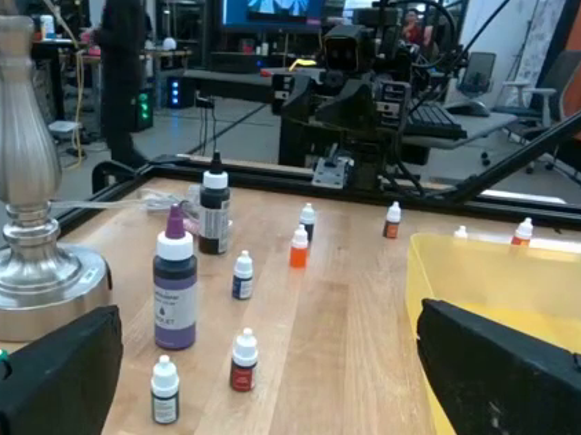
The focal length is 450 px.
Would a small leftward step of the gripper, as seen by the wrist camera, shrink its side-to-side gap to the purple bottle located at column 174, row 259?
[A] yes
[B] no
[A] yes
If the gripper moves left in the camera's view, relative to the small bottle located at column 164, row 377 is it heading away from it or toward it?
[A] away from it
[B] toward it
[B] toward it
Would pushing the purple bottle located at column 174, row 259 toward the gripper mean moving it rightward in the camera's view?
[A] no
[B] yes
[B] yes
